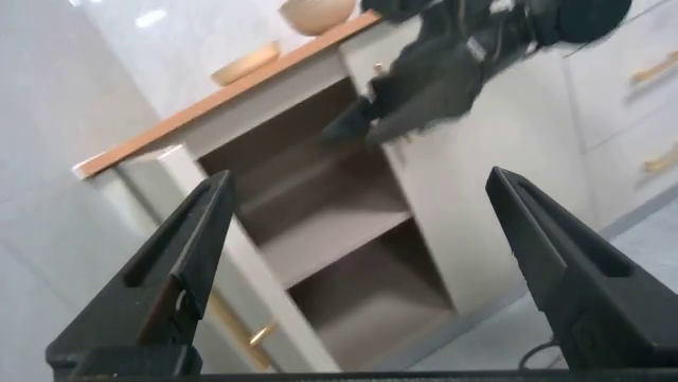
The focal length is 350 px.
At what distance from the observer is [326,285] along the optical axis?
3.404 feet

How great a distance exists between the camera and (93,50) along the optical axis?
0.76 metres

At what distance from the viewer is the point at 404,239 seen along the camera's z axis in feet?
3.53

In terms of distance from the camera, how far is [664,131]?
80.5 centimetres

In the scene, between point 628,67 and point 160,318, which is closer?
point 160,318

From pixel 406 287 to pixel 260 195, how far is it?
52.8 centimetres

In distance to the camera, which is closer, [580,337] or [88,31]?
[580,337]

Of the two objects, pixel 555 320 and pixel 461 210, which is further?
pixel 461 210

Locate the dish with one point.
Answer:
(246, 66)

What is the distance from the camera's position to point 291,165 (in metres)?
1.10

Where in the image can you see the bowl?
(316, 13)

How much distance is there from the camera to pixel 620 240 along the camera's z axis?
916 millimetres

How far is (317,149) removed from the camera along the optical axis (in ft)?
3.59

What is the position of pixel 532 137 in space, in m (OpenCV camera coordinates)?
(0.408, -0.120, 0.707)

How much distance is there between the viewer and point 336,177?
104.3cm

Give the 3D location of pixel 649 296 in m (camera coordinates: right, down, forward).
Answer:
(0.065, 0.021, 0.070)

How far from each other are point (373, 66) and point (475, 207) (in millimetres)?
364

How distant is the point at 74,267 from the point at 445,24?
0.46 metres

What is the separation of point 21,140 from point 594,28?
0.62 m
